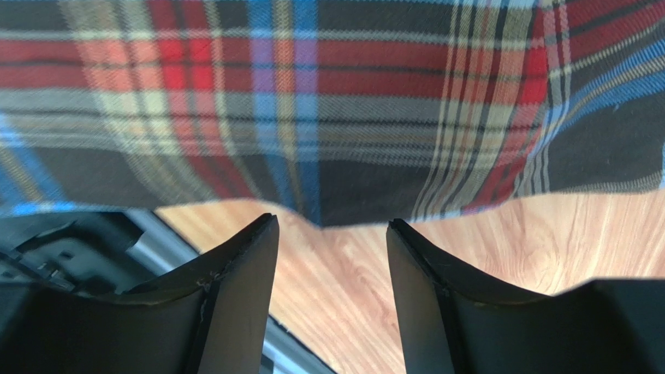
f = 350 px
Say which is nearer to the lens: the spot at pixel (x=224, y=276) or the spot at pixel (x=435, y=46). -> spot at pixel (x=224, y=276)
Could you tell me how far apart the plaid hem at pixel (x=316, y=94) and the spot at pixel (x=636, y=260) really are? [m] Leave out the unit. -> 0.223
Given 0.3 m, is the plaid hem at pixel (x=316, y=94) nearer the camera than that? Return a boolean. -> True
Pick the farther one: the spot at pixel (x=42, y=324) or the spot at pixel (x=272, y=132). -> spot at pixel (x=272, y=132)
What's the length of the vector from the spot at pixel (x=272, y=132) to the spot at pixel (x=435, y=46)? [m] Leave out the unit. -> 0.070
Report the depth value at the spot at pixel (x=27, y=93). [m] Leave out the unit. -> 0.130
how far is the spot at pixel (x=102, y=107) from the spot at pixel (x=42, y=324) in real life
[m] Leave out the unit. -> 0.125
